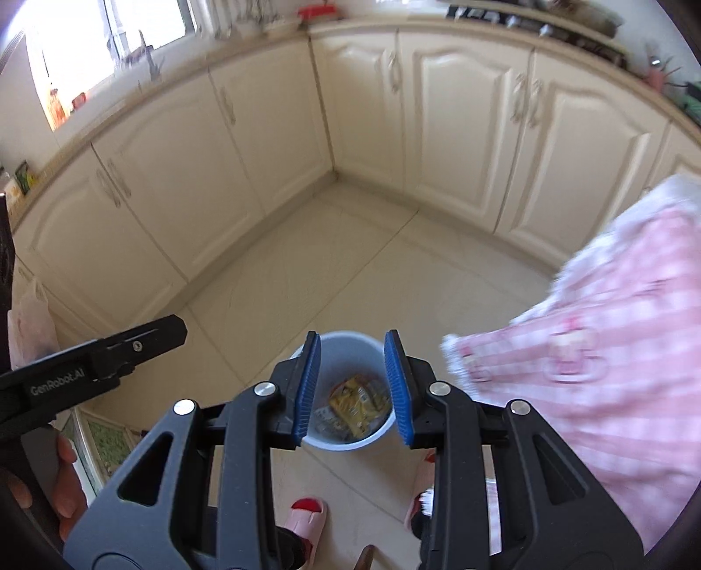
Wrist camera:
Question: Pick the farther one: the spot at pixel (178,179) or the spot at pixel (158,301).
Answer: the spot at pixel (158,301)

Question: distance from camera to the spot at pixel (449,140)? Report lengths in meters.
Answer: 0.77 m

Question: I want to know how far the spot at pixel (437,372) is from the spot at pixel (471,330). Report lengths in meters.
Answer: 0.18 m

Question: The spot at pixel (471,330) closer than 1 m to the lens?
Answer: yes

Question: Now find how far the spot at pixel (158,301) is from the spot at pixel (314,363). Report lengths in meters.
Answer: 1.06 m

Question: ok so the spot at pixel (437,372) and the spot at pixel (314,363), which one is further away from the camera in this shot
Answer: the spot at pixel (437,372)

